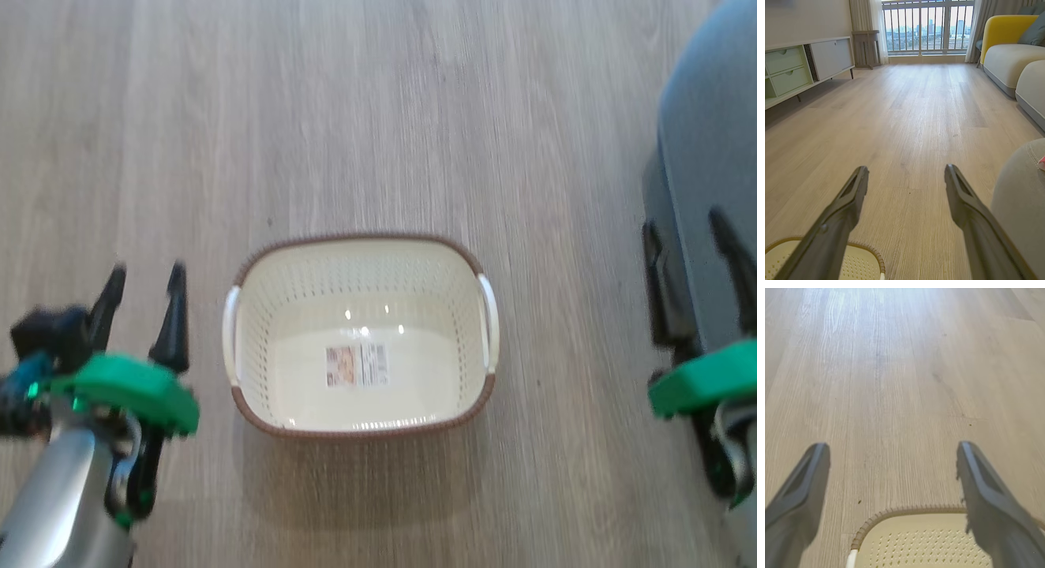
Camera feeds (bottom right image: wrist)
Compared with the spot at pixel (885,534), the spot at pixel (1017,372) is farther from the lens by fifty-eight centimetres.
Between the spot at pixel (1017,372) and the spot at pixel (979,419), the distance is thirty centimetres.
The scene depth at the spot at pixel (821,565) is fifty-one centimetres.
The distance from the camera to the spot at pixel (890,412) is seventy-nine centimetres.
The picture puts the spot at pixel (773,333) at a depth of ninety-two centimetres.
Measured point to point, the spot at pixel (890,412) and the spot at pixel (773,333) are forty-five centimetres apart.
